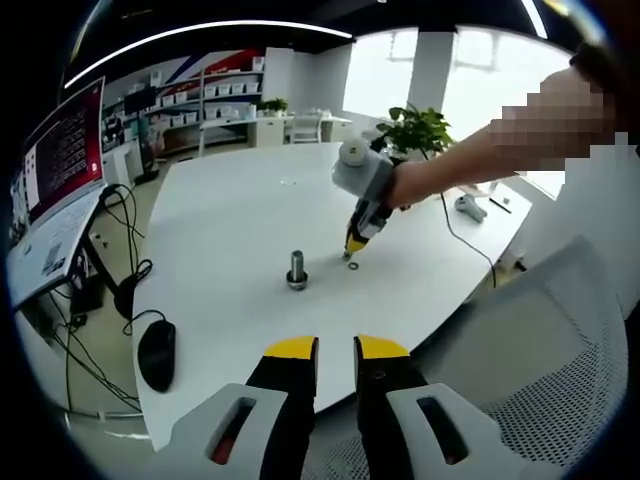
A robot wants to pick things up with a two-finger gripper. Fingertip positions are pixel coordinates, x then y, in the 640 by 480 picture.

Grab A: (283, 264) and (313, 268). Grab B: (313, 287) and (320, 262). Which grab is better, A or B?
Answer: A

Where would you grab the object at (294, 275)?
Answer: [[286, 265], [309, 271]]

